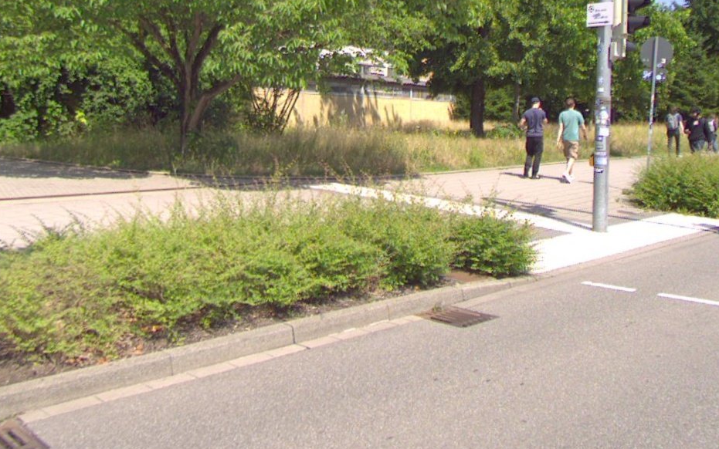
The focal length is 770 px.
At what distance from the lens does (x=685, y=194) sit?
13.3 metres

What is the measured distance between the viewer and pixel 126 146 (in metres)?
16.9

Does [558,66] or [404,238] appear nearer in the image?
[404,238]

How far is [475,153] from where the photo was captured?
766 inches

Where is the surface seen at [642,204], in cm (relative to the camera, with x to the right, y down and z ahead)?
(477, -38, 1359)

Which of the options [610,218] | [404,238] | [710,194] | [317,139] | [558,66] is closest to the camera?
[404,238]

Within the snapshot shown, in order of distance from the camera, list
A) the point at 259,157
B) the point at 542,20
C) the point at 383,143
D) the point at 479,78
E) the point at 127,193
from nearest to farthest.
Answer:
the point at 127,193 < the point at 259,157 < the point at 383,143 < the point at 542,20 < the point at 479,78

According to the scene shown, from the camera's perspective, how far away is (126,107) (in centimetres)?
2185

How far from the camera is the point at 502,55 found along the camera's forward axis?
2606cm

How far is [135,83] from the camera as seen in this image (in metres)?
22.0

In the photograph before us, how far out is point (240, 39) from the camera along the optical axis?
1173 cm

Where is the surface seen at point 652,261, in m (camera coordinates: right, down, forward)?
(3.18, 0.36, 8.85)

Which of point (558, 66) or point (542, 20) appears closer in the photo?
point (558, 66)

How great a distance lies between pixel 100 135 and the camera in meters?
19.4

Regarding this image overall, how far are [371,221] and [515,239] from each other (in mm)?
1519

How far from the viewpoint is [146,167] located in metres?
14.9

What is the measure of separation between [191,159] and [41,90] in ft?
27.1

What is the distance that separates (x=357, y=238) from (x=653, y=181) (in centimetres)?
813

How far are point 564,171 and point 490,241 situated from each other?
39.2 ft

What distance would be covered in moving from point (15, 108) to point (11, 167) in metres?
6.95

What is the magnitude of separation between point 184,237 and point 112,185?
22.5 ft

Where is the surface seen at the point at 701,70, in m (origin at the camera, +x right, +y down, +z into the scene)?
(22.71, -10.01, 52.68)

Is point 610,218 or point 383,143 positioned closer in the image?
point 610,218
